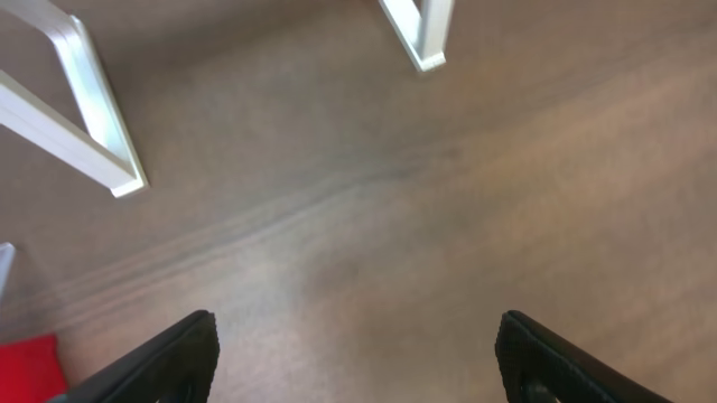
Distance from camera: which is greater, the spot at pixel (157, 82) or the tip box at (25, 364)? Farther: the spot at pixel (157, 82)
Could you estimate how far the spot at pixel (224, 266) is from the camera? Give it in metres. It's roughly 0.305 m from the lens.
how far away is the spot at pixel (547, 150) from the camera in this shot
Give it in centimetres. The depth is 33.3 cm.
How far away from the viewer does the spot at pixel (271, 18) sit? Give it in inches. The spot at pixel (271, 18) sits about 13.7 in away.
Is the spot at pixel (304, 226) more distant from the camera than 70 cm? nope
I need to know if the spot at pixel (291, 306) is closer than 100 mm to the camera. nope
